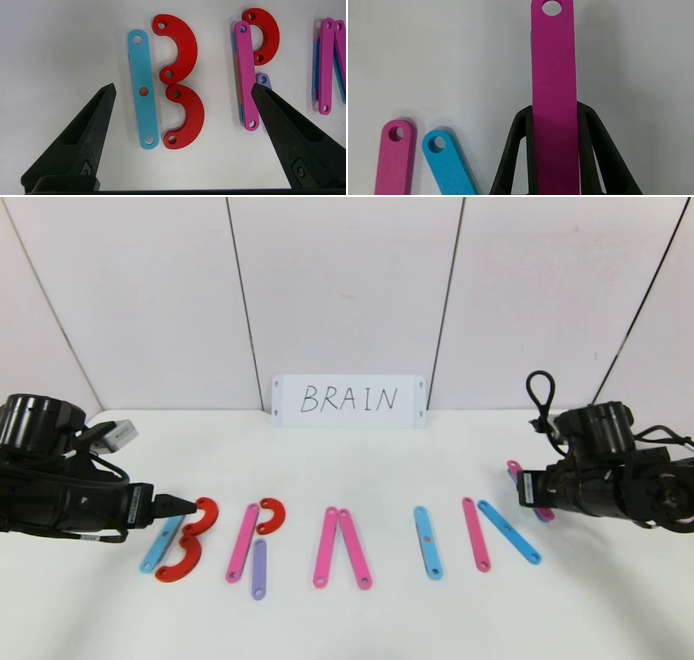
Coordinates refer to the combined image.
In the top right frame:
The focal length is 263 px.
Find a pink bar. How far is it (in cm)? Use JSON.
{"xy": [554, 57], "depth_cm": 11.7}
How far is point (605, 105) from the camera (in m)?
0.159
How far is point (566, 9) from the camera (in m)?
0.117
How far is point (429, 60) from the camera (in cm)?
16.3
